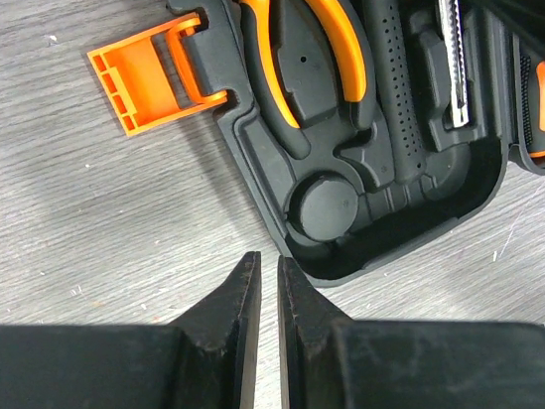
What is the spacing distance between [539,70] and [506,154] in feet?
0.152

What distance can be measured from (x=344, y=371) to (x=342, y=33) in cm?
16.2

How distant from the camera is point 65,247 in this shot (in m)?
0.181

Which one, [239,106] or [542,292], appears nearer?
[239,106]

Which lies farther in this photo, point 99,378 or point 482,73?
point 482,73

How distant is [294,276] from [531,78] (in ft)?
0.617

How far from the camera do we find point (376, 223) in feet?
0.759

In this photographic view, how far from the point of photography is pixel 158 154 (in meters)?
0.185

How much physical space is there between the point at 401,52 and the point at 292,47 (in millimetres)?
56

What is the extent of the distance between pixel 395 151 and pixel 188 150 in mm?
106

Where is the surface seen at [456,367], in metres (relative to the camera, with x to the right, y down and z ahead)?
(0.016, 0.014, 0.032)

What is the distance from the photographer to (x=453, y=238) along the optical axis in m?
0.270

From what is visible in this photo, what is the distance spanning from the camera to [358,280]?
0.251 meters

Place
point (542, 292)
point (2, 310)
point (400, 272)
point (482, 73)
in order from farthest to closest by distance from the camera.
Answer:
point (542, 292) → point (400, 272) → point (482, 73) → point (2, 310)

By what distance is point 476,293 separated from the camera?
296 mm

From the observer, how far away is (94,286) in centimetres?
19.2

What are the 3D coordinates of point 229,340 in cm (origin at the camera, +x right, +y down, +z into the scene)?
(-0.8, 2.4, 6.9)

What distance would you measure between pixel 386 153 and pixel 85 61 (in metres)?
0.147

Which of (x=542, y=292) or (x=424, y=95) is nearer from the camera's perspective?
(x=424, y=95)

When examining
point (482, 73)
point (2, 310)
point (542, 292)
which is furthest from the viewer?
point (542, 292)

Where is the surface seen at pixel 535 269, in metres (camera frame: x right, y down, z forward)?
(0.216, 0.053, 0.314)

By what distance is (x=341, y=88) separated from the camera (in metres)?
0.190

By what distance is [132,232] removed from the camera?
19.1 cm
